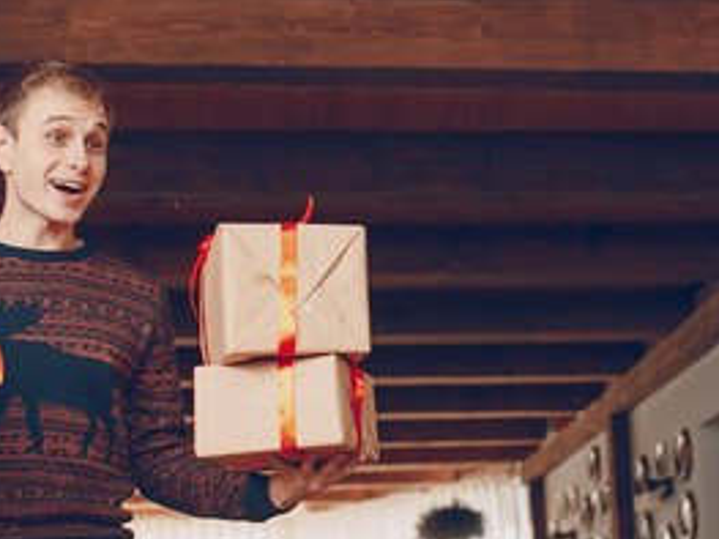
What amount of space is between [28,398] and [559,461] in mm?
9539

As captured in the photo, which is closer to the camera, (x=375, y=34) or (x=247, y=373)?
(x=247, y=373)

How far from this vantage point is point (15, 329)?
1.90 m

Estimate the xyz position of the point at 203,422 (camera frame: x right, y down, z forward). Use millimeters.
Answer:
(-188, 185, 1921)

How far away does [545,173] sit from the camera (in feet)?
17.5

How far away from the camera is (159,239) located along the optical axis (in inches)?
247

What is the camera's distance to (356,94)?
488 centimetres

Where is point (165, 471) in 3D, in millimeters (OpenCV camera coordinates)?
(-241, 252, 1982)

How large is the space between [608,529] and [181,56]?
611 centimetres

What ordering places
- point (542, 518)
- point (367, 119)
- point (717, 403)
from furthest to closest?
point (542, 518), point (717, 403), point (367, 119)

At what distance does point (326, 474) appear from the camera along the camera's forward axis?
1985 millimetres

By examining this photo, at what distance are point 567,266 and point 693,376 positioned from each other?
1.53 m

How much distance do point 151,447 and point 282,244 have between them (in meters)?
0.31

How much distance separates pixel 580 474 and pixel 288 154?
568cm

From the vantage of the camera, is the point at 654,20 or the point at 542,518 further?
the point at 542,518

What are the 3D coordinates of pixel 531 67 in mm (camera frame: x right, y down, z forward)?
(437, -512, 4038)

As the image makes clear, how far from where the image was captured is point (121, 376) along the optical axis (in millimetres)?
1960

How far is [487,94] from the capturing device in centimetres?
487

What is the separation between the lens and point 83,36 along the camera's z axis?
395 centimetres

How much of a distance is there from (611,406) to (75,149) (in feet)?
24.7

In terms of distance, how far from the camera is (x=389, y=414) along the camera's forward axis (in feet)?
31.7

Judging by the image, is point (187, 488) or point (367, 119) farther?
point (367, 119)

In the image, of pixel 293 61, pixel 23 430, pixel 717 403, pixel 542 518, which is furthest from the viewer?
pixel 542 518
